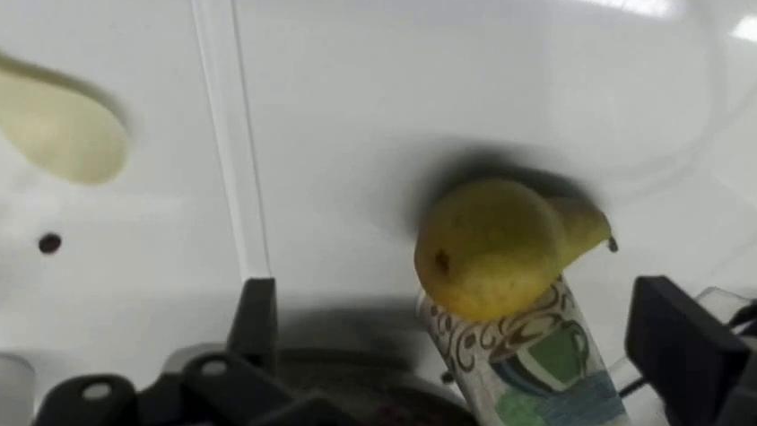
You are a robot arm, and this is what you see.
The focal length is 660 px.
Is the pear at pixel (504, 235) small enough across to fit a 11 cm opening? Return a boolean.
True
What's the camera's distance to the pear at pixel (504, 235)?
Around 28.4 cm.
